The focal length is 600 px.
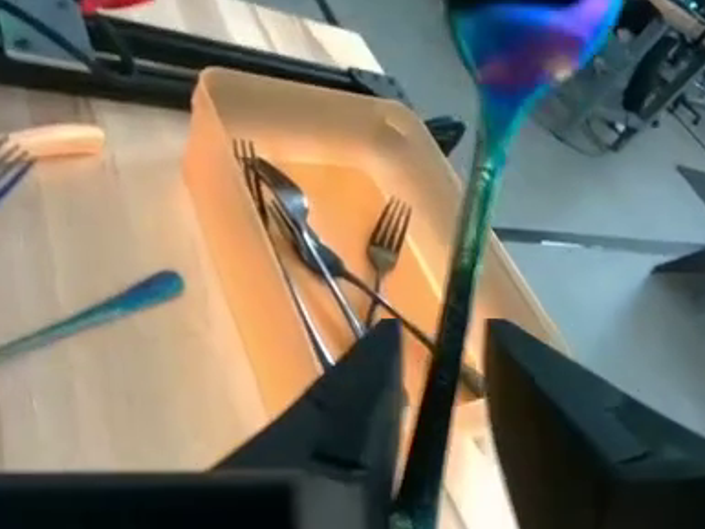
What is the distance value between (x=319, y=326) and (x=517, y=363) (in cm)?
30.2

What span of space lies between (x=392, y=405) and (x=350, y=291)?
341 mm

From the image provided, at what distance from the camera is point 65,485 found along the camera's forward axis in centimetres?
3.7

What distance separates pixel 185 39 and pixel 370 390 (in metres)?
0.480

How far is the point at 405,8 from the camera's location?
11.452 feet

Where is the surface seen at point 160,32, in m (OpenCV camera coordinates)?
(-0.150, -0.183, 0.477)

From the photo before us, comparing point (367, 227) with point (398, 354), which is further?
point (367, 227)

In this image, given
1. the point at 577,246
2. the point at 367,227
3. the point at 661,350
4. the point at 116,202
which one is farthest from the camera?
the point at 577,246

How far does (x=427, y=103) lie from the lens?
2815 millimetres

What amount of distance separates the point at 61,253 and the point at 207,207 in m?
0.089

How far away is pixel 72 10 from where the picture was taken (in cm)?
42.3

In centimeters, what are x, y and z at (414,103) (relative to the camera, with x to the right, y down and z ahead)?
(29.3, -75.0, 275.1)

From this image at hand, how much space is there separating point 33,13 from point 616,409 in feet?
1.472

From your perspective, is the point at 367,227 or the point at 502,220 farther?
the point at 502,220

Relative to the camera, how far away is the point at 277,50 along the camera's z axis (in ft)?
1.938

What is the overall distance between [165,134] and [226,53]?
0.385ft

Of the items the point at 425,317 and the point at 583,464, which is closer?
the point at 583,464

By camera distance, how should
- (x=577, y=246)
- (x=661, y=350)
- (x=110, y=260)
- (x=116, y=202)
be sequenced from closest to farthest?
(x=110, y=260)
(x=116, y=202)
(x=661, y=350)
(x=577, y=246)

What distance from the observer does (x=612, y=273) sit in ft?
8.523

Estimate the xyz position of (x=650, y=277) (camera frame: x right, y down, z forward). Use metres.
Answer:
(1.432, 0.062, 2.753)

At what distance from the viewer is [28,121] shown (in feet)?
1.248

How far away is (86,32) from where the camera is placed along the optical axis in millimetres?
421

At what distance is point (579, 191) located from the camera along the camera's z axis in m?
2.999
